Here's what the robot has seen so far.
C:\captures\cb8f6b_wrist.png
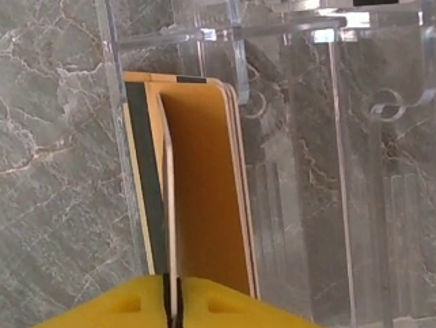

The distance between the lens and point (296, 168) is 0.160 meters.
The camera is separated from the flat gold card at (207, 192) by 0.109 meters.
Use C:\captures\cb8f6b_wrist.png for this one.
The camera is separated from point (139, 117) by 0.136 meters.
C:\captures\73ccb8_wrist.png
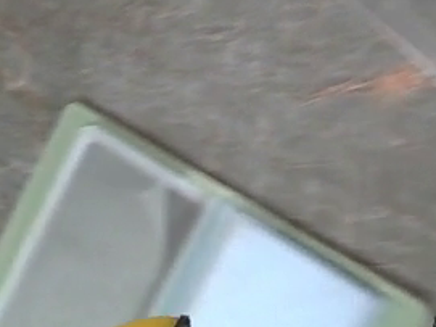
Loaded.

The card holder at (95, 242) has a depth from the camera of 0.251 meters.
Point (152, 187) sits 0.243 meters from the camera.
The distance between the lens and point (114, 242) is 0.248 meters.
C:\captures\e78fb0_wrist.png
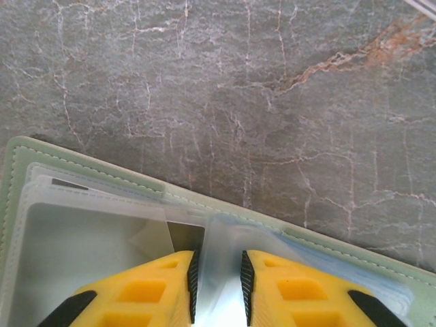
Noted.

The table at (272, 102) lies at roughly 0.085 meters from the camera.
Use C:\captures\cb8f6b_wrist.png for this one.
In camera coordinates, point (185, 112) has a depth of 0.109 meters.
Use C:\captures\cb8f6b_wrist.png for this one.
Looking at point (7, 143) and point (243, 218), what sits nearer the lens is point (243, 218).
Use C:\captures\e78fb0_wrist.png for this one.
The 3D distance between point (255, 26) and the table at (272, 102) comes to 0.024 meters.
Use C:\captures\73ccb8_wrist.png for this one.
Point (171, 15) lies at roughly 0.249 meters from the camera.
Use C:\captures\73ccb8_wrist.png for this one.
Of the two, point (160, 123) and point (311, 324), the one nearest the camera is point (311, 324).
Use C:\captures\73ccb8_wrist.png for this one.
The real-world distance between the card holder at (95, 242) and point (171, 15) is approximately 0.092 meters.
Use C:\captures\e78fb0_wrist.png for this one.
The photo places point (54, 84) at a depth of 0.092 meters.
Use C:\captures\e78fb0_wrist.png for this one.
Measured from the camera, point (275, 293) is 0.062 meters away.
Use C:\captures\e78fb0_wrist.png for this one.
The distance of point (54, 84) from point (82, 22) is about 0.023 meters.
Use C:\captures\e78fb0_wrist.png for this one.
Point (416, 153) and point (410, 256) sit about 0.036 meters from each other.
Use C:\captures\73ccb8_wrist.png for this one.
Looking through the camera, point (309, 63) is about 0.227 meters away.
